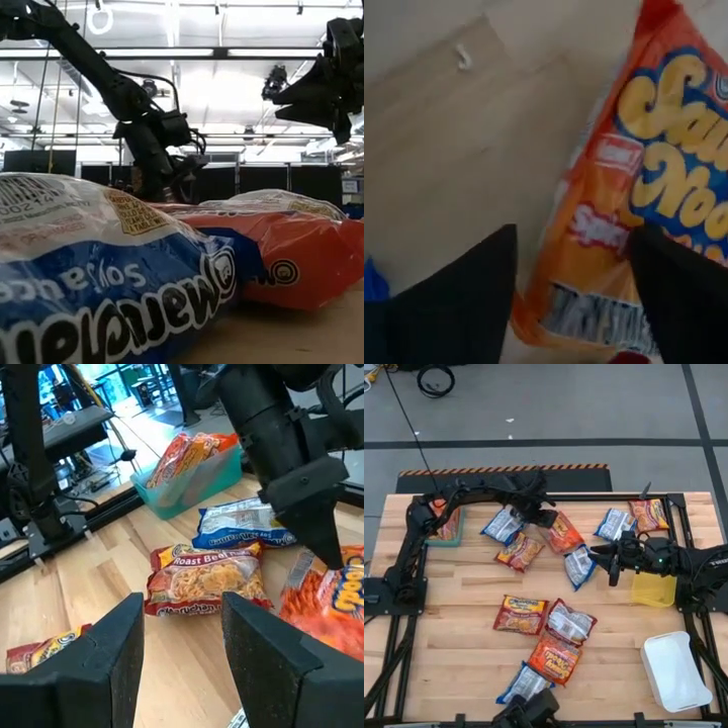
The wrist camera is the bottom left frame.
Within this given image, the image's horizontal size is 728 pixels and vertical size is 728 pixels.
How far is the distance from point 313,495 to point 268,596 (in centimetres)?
13.6

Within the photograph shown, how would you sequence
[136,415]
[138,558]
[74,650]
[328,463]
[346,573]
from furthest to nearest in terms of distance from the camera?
[136,415], [138,558], [346,573], [328,463], [74,650]

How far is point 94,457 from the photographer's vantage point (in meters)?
3.813

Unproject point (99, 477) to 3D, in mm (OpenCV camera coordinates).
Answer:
(-878, -722, 3418)

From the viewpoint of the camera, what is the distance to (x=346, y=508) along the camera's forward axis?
43.2 cm

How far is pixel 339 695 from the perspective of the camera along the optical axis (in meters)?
0.052

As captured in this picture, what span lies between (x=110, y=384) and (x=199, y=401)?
16.146 feet

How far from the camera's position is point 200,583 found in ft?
1.108

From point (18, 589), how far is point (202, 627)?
36.8 cm

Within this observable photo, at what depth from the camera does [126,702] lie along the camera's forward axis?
0.240 ft

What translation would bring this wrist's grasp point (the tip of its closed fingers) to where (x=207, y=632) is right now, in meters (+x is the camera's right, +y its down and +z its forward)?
(0.024, 0.069, 0.230)

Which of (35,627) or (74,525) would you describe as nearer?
(35,627)

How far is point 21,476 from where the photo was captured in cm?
53.0

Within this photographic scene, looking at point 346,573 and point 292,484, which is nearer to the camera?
point 292,484

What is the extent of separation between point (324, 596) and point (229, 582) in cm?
8.7

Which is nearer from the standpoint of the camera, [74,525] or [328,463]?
[328,463]

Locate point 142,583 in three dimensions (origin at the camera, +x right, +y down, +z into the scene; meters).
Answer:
(-0.055, 0.051, 0.449)

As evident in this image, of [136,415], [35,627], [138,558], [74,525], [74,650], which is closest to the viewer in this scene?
[74,650]

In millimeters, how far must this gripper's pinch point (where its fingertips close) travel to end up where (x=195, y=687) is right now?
212

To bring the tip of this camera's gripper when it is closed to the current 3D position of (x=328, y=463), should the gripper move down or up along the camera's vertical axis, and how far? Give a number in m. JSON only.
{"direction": "up", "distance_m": 0.079}

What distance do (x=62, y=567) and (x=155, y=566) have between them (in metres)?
0.233

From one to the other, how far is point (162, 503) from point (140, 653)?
0.479 m

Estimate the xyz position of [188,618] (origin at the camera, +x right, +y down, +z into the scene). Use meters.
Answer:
(0.006, 0.080, 0.364)

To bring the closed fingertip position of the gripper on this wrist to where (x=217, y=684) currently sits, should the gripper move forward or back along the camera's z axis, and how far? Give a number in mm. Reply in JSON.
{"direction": "forward", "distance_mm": 178}

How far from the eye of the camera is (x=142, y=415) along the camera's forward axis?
4761 millimetres

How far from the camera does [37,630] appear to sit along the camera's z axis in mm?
439

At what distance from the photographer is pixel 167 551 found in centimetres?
42.0
